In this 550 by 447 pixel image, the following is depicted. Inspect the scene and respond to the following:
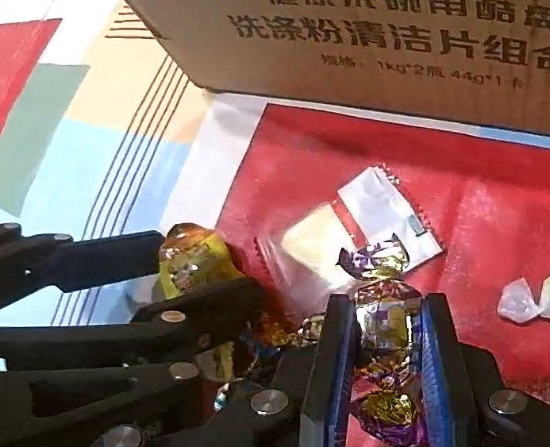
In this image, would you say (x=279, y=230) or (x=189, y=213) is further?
(x=189, y=213)

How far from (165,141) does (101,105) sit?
0.211 feet

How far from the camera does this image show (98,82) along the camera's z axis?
11.11 inches

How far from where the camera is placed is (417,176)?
183 mm

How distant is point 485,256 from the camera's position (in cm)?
16.3

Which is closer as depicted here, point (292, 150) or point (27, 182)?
point (292, 150)

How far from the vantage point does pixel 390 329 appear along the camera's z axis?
0.111 meters

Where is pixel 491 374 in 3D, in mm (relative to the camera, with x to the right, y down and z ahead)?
(41, 31, 86)

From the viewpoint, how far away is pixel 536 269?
0.505 feet

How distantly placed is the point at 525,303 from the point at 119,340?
0.127m

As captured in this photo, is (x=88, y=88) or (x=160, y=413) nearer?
(x=160, y=413)

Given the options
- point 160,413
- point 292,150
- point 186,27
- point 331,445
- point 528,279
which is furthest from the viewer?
point 292,150

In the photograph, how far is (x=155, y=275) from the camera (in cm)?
21.7

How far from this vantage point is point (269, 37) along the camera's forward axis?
0.168 meters

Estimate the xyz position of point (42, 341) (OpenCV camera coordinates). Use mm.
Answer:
(-59, 30, 111)

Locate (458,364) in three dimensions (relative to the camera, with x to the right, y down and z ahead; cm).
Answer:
(3.4, 2.8, 8.6)

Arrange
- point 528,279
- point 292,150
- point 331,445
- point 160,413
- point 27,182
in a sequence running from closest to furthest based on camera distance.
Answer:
point 331,445 < point 160,413 < point 528,279 < point 292,150 < point 27,182

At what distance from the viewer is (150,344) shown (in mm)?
123

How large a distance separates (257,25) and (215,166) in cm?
7.6

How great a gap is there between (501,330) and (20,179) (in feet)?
0.925

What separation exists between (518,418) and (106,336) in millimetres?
97

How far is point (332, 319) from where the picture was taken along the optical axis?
0.108 metres

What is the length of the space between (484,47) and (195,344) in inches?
4.76
